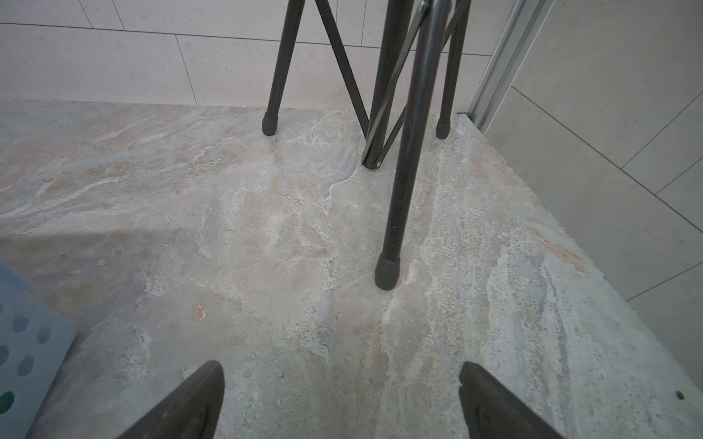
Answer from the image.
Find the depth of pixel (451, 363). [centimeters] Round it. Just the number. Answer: 16
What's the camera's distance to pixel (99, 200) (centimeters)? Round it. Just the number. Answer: 24
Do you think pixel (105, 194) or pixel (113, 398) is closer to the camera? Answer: pixel (113, 398)
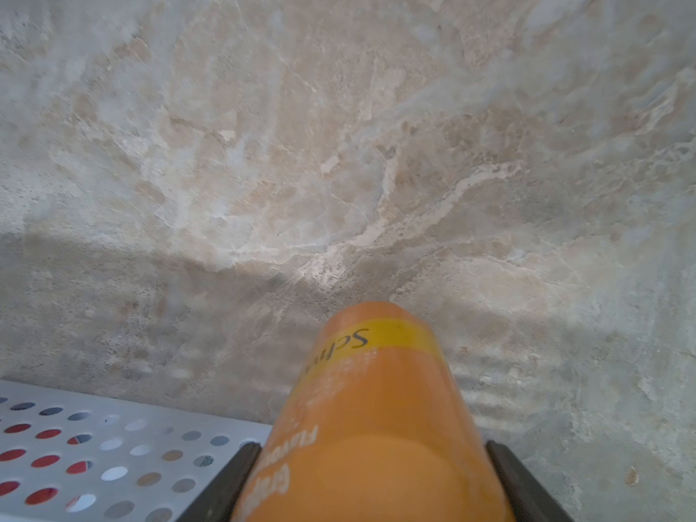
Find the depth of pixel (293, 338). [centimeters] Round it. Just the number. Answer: 18
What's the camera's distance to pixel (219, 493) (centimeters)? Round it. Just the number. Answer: 7
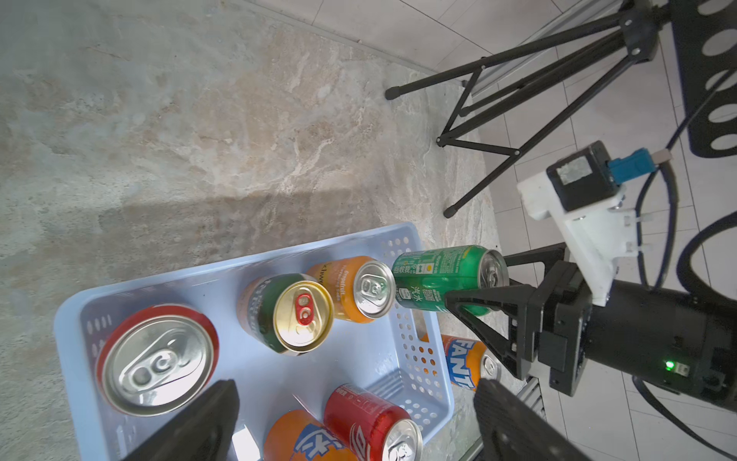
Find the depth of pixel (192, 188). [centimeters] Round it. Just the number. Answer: 27
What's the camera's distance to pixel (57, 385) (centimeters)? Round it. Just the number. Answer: 20
